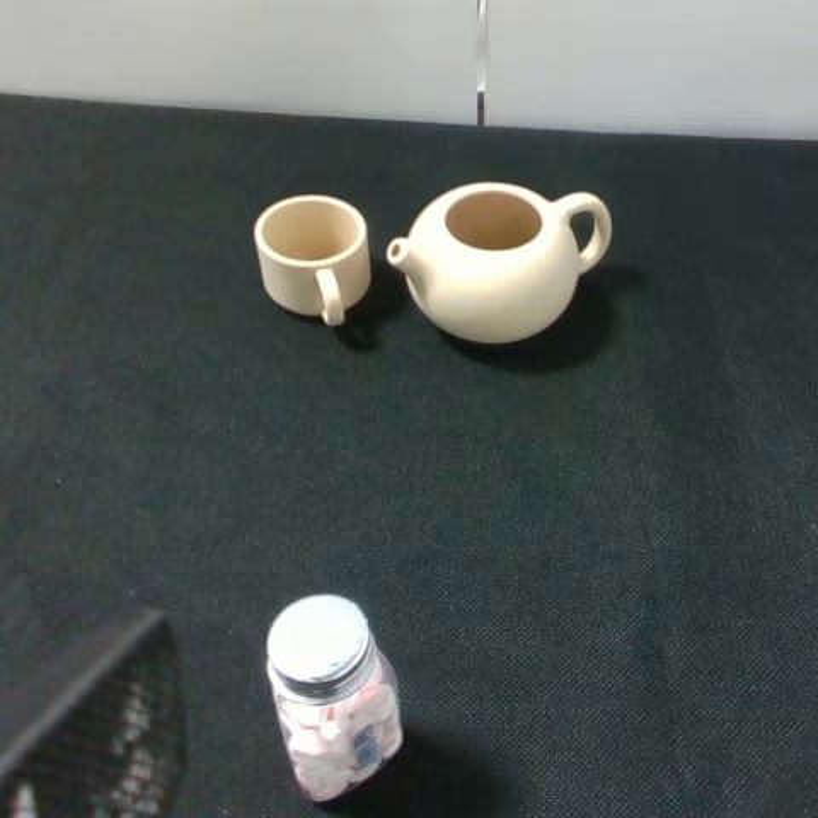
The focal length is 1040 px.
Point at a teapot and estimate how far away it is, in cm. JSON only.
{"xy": [489, 259], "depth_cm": 48.9}
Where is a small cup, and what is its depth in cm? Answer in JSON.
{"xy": [309, 237], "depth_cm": 55.1}
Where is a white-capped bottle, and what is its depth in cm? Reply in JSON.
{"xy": [334, 682], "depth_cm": 31.9}
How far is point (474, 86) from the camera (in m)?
0.661
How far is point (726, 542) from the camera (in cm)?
46.1
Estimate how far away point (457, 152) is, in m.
0.636
